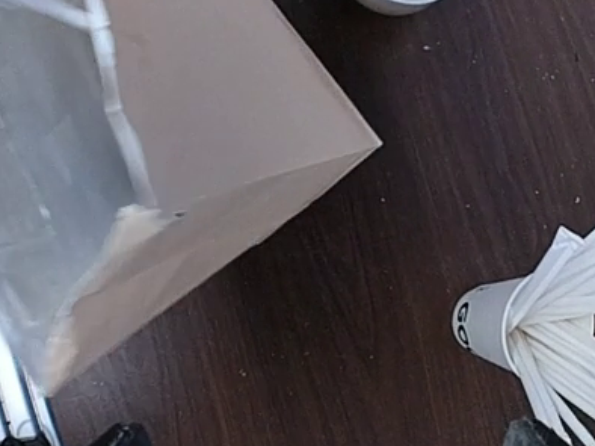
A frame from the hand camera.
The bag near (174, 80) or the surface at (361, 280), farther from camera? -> The farther one is the surface at (361, 280).
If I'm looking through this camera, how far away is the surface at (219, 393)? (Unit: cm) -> The camera is 40.8cm from the surface at (219, 393).
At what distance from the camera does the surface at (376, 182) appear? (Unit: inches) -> The depth is 17.7in.
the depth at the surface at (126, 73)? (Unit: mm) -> 145mm from the camera.
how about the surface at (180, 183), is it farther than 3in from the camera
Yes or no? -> Yes
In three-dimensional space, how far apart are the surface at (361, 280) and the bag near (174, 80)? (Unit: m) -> About 0.299m, straight-line.
